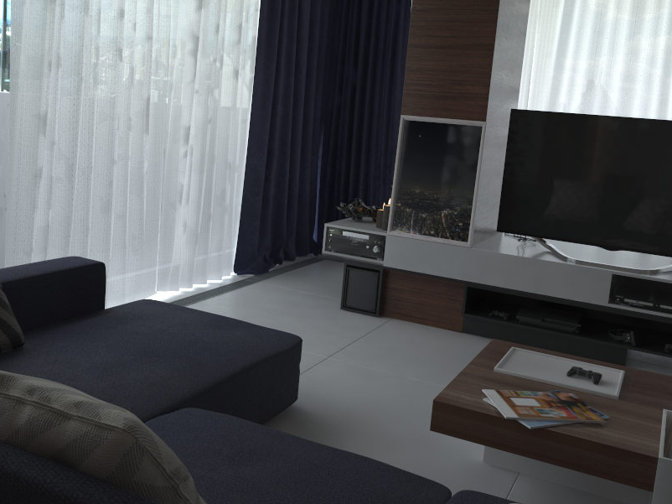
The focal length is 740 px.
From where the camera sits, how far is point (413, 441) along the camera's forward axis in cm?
283

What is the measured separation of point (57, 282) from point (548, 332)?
255 centimetres

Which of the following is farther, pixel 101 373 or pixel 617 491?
pixel 617 491

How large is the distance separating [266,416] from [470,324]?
1.84 metres

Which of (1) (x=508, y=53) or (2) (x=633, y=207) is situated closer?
(2) (x=633, y=207)

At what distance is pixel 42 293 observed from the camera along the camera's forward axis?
2.77 m

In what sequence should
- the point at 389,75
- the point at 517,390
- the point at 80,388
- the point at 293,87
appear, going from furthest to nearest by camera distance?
the point at 389,75
the point at 293,87
the point at 517,390
the point at 80,388

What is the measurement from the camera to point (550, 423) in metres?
2.22

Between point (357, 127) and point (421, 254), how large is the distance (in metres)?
1.92

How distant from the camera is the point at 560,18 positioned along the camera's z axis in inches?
208

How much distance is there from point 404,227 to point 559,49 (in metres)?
1.97

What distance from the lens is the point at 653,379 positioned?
2728mm

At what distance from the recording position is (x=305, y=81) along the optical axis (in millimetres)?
5664

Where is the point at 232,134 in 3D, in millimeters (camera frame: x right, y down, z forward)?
(-677, -767, 4783)

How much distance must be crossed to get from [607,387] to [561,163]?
180 cm

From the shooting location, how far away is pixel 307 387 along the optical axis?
325cm

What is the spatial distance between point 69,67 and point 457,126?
209 cm

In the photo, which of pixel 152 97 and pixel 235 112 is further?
pixel 235 112

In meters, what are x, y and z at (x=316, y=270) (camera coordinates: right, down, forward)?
(-0.15, 0.14, 5.59)

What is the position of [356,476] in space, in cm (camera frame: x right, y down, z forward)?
(5, 55, 186)

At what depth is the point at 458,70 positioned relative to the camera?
13.5ft

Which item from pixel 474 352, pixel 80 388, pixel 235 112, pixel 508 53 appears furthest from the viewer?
pixel 235 112

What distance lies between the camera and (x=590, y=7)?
17.1 ft
